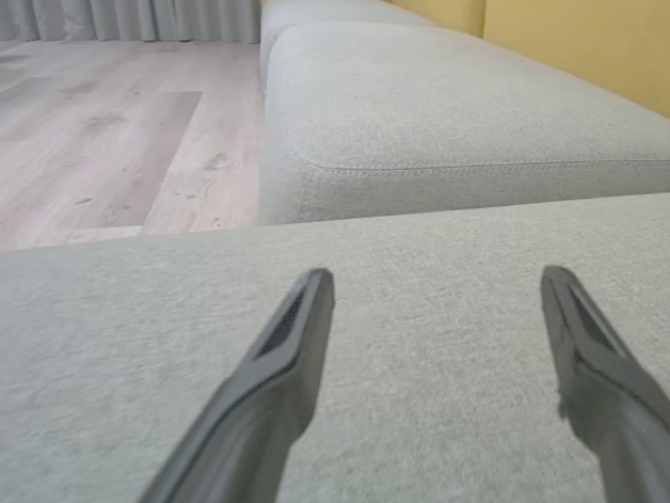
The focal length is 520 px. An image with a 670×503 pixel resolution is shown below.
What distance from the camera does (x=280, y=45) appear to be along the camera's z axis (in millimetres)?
1246

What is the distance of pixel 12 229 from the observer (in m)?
1.166

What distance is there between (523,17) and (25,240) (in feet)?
3.878

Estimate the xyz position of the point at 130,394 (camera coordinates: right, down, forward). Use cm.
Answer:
(-6.6, 4.7, 18.8)

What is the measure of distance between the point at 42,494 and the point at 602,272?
232 mm

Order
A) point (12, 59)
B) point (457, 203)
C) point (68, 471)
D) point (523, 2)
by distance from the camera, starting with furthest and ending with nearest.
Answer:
point (12, 59) → point (523, 2) → point (457, 203) → point (68, 471)

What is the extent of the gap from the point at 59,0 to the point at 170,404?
3.679 metres

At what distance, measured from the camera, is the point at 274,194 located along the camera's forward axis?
57.8 centimetres

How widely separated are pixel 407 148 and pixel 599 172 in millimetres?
235

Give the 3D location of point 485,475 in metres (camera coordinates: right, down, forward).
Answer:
(0.043, 0.065, 0.145)

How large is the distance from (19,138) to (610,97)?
1.629 metres

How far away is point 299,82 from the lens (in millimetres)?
808

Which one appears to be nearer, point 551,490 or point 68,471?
point 551,490

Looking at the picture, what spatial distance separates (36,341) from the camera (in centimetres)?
22.0

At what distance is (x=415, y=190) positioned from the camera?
541 millimetres

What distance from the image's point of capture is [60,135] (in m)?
1.705

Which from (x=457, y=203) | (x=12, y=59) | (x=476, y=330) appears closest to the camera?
(x=476, y=330)

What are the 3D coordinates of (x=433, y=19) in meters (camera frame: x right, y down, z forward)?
(0.354, -0.839, 1.837)

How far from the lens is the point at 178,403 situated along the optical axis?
7.19 inches

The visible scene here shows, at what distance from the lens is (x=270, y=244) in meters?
0.292

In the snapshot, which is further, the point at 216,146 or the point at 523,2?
the point at 216,146

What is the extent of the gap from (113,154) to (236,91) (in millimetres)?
791

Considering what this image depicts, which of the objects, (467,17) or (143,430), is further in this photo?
(467,17)
